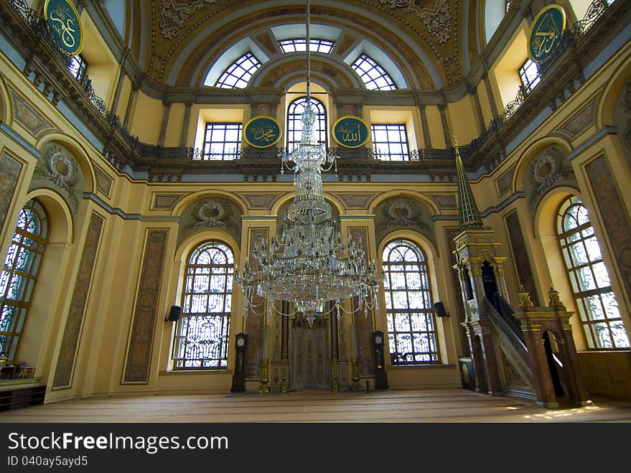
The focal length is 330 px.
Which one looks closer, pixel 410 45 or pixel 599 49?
pixel 599 49

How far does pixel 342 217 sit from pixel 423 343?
340cm

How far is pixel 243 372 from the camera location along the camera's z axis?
6525mm

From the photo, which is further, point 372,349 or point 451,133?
point 451,133

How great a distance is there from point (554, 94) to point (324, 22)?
690 cm

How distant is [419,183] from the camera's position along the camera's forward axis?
27.2ft

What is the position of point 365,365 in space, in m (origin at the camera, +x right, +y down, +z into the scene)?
(1.04, 2.66, 6.74)

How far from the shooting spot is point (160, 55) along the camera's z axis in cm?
918

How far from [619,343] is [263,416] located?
5469 mm

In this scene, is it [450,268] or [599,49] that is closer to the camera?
[599,49]

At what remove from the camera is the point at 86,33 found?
7.01 metres

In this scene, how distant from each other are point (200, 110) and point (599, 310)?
987cm

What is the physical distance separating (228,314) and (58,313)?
9.93ft

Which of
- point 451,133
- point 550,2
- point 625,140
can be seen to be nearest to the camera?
point 625,140

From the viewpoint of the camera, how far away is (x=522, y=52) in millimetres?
7545

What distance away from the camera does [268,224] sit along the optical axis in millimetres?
7751

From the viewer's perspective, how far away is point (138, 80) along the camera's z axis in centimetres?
859

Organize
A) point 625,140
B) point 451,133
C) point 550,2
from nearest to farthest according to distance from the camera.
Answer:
point 625,140, point 550,2, point 451,133

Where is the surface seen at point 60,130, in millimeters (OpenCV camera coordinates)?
(-4490, -1872, 5770)

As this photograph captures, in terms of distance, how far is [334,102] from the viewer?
9.16 m

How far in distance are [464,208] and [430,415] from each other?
4.08m

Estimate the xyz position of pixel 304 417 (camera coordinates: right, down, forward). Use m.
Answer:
(-0.13, 2.11, 3.81)

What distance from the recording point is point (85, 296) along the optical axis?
6.29m
